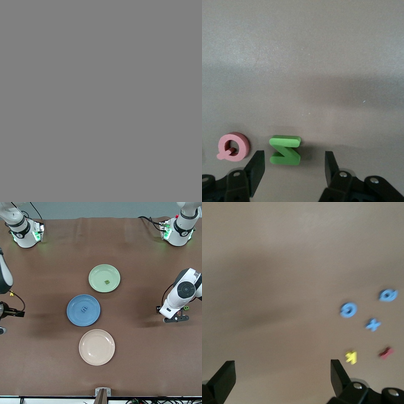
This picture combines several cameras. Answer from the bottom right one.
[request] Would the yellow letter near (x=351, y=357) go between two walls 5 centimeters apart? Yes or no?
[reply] Yes
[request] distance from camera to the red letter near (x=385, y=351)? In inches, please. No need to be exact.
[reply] Around 15 inches.
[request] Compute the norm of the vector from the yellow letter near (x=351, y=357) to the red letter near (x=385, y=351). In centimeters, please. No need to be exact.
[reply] Around 9 centimeters.
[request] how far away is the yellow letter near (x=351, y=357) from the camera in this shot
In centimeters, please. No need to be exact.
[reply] Looks like 39 centimeters.
